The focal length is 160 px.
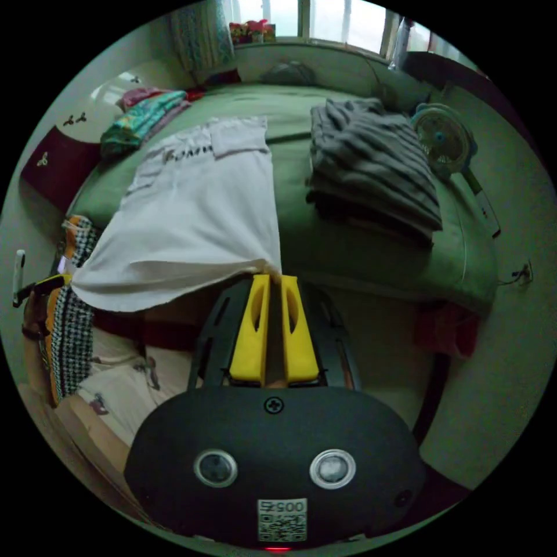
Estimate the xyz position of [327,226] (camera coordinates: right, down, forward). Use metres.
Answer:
(0.092, -0.108, 0.294)

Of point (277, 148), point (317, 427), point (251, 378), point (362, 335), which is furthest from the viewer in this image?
point (362, 335)

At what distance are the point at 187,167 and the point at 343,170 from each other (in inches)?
16.53

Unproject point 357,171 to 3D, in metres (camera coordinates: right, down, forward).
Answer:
(0.103, -0.147, 0.171)

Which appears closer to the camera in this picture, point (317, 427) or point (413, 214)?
point (317, 427)

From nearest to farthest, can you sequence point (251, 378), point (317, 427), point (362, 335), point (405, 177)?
1. point (317, 427)
2. point (251, 378)
3. point (405, 177)
4. point (362, 335)

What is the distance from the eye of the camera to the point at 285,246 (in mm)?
325

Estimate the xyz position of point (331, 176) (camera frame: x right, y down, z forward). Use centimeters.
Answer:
(6.7, -13.6, 17.8)

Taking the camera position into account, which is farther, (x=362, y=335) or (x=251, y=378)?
(x=362, y=335)

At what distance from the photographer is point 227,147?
0.350 metres

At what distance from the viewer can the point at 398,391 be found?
608mm

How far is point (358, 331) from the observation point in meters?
0.679

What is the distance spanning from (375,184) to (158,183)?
0.534 m

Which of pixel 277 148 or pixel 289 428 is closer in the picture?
pixel 289 428

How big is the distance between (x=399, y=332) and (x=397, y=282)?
0.545m

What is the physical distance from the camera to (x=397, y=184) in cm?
17.4

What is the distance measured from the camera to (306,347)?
7.0cm

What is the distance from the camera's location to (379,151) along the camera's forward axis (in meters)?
0.169

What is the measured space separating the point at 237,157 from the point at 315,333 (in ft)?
1.421

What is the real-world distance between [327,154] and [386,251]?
23.1cm

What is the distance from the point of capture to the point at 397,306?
2.322 ft

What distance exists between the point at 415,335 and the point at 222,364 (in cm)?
98.3

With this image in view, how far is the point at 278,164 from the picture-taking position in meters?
0.336
